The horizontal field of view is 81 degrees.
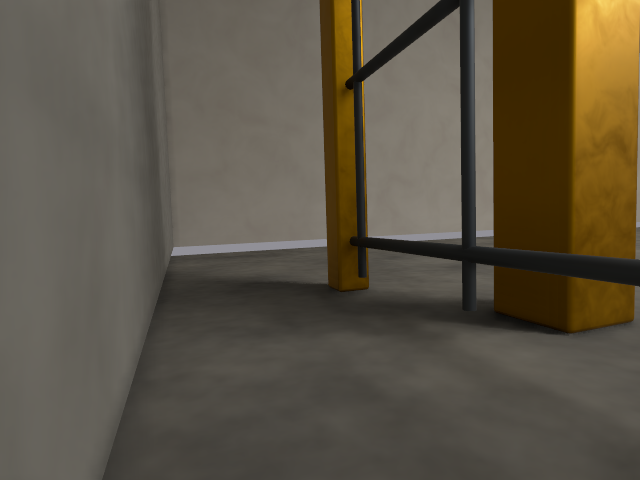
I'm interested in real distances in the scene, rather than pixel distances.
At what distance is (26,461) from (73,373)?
0.09 meters

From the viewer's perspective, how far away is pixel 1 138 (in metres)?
0.17

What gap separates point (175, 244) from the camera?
10.872 ft

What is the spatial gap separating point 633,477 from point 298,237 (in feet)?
11.27

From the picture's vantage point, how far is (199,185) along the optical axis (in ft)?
11.03

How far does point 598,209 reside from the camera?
26.34 inches

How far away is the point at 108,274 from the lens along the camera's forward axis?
0.40m

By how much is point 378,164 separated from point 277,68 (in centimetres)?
138.4

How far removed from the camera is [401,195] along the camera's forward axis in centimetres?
409.2

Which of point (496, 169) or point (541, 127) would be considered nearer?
point (541, 127)

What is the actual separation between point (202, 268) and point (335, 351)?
1.28 meters

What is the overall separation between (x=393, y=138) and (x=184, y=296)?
3388mm

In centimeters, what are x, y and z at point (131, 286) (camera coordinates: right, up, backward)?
(-28.9, -7.1, -57.3)

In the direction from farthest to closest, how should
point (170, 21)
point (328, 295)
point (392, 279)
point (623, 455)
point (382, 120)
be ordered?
point (382, 120) → point (170, 21) → point (392, 279) → point (328, 295) → point (623, 455)

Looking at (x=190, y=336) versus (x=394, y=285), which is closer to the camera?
(x=190, y=336)

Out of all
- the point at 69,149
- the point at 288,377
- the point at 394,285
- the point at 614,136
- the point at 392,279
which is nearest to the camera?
the point at 69,149

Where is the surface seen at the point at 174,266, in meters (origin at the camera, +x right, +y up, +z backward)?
(-0.730, -0.133, -1.877)

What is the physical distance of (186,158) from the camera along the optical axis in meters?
3.31

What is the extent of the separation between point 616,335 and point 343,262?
0.64 meters

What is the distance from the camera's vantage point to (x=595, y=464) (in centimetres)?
32.7

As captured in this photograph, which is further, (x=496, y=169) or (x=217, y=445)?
(x=496, y=169)

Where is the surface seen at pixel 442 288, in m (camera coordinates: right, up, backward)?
(0.364, -0.144, -1.112)

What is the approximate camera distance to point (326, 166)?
3.742 ft
